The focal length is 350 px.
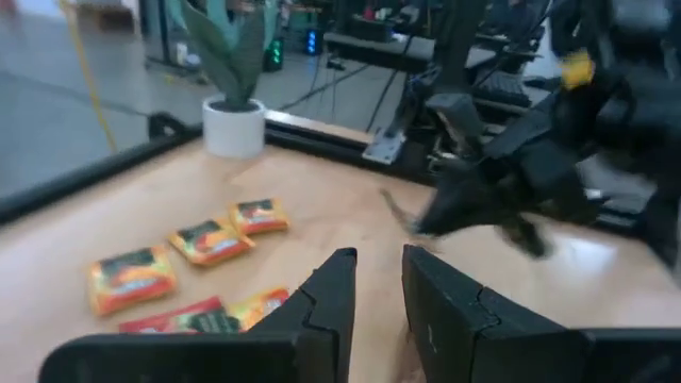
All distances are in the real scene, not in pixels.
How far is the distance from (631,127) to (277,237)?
12.88 inches

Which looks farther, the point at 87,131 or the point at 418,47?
the point at 87,131

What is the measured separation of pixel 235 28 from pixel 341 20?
67.3 cm

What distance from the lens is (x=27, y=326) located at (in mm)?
254

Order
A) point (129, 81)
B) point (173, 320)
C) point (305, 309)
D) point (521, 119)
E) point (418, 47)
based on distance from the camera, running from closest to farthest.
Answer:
point (305, 309), point (173, 320), point (521, 119), point (418, 47), point (129, 81)

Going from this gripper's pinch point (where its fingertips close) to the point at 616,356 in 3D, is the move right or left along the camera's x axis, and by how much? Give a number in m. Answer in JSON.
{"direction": "right", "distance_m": 0.018}

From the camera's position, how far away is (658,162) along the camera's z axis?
23.0 cm

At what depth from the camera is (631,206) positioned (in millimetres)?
546

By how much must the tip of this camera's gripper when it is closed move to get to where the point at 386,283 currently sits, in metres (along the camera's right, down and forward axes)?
(0.034, 0.071, 0.242)

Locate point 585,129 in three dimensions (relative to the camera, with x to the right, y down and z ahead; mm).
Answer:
(186, -51, 261)

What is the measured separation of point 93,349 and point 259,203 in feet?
1.35

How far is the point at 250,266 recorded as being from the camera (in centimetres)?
34.3

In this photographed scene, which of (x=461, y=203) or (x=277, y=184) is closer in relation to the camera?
(x=461, y=203)

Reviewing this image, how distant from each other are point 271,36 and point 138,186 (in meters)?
0.29

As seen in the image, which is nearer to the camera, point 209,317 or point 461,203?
point 209,317

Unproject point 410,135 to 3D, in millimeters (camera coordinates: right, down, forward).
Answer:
(109, -98, 565)

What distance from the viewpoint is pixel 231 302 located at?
300 mm

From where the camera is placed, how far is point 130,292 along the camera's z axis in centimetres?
28.5

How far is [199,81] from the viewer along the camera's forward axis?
3952mm

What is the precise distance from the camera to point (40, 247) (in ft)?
1.06

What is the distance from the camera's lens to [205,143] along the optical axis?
0.55 metres

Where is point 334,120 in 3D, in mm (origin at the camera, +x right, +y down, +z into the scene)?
(-82, -700, 3237)

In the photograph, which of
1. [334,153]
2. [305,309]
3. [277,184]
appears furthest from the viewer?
[334,153]

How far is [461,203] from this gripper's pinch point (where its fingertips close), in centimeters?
21.4

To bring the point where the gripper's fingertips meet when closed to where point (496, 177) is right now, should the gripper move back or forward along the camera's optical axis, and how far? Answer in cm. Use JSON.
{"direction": "forward", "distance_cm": 17.9}

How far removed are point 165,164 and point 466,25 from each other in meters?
0.46

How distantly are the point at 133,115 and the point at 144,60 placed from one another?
2.09 metres
